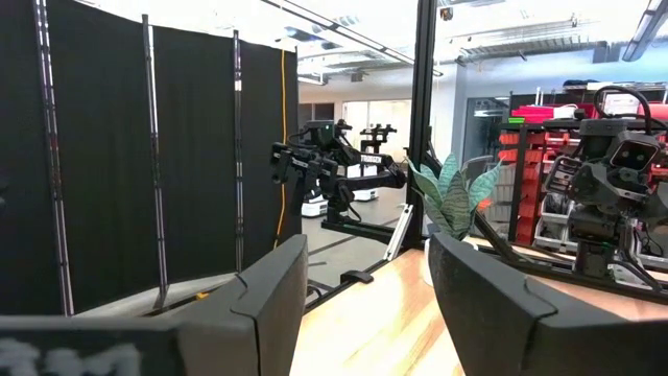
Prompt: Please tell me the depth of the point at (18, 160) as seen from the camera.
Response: 1616 mm

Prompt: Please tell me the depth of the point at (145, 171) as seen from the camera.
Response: 2090 mm

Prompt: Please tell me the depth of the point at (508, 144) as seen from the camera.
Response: 2662 mm

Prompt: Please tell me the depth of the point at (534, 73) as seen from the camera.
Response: 4896 mm

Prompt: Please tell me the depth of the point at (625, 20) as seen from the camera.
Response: 4271 mm

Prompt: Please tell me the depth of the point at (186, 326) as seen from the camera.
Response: 39 mm

